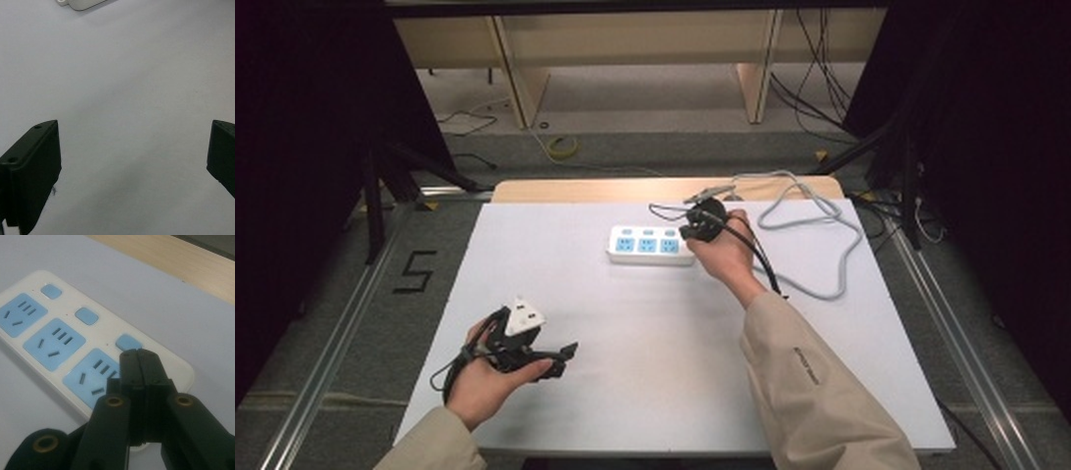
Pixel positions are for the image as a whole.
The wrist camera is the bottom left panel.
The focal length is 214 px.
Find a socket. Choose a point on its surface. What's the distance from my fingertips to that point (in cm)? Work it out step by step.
Where the fingertips would meet: pixel (134, 364), depth ≈ 11.2 cm
Socket: pixel (89, 375), depth ≈ 14.2 cm
Forward = object depth − fingertip depth = 14.2 − 11.2 = 3.0 cm
Right of the fingertips ≈ -2.8 cm
Down from the fingertips ≈ 0.9 cm
Straight-line distance = √(forward² + right² + down²) = √(3.0² + (-2.8)² + 0.9²) = 4.2 cm
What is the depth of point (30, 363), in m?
0.147
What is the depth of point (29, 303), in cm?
17.4
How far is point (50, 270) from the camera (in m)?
0.238
